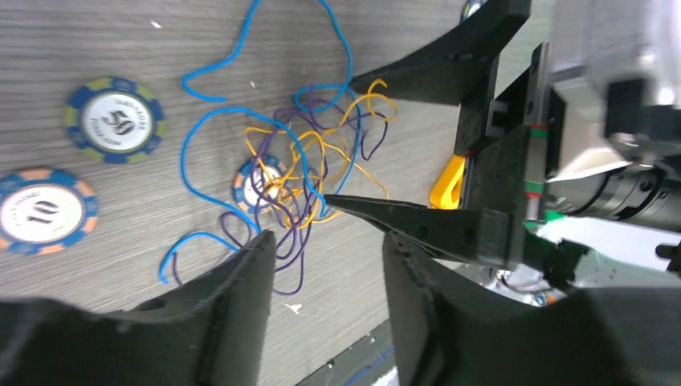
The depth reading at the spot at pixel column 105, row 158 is 16.2 centimeters.
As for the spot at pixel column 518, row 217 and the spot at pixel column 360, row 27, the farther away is the spot at pixel column 360, row 27.
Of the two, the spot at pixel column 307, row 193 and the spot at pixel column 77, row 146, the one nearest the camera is the spot at pixel column 77, row 146.
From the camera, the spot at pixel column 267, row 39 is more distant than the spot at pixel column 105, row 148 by 3.6 centimeters.
